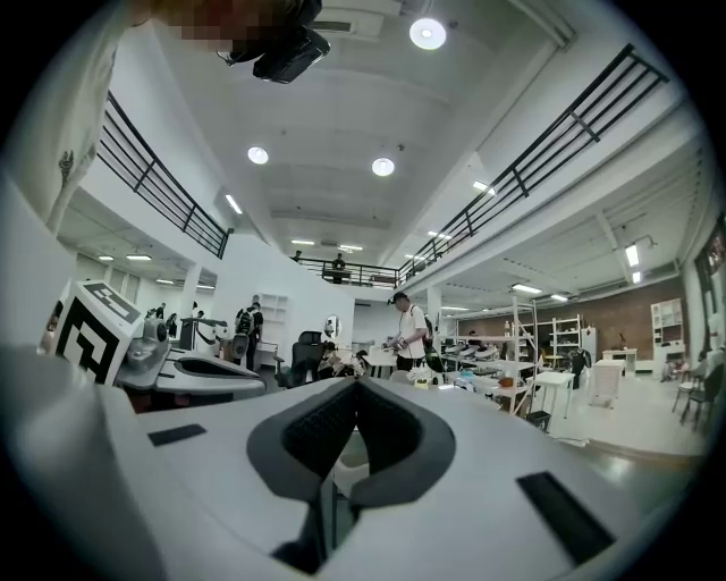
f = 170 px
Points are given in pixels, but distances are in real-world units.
Straight-line distance, the spot at (491, 353) to the spot at (387, 362)? Don't use digits.
one hundred eighty-three centimetres
does the spot at (303, 355) exceed 100 centimetres in distance from the camera
yes
What's the distance to the spot at (307, 200) from the camera position? Don't use digits.
five hundred eighty-nine centimetres
Depth estimate for the spot at (491, 353), please. Don't use digits.
two hundred thirty-eight centimetres
Compute the depth difference, the spot at (203, 346) minus the spot at (387, 362). Don't use digits.
thirty-seven centimetres
The spot at (307, 185) nearer to the lens than the spot at (321, 303)?
no
distance from the spot at (307, 200) to the spot at (321, 303)? Don't use digits.
four hundred twenty-four centimetres
